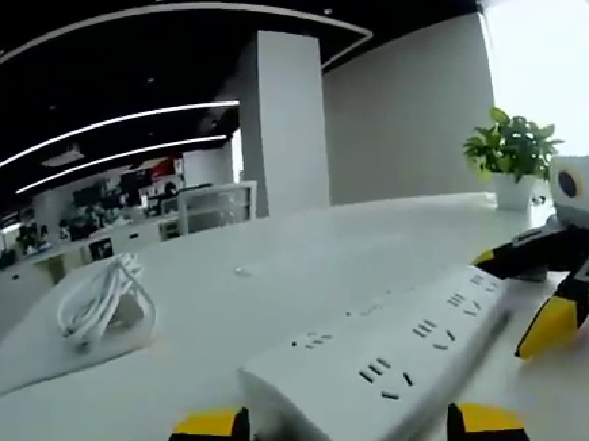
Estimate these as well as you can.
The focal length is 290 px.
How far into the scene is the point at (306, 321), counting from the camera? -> Approximately 219mm.
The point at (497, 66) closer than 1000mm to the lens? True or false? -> False.
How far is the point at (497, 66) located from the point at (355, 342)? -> 2604mm
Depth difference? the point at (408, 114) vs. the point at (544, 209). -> Looks like 1760mm.
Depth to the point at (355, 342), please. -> Roughly 132mm from the viewpoint.
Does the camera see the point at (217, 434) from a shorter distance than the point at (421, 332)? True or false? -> True.
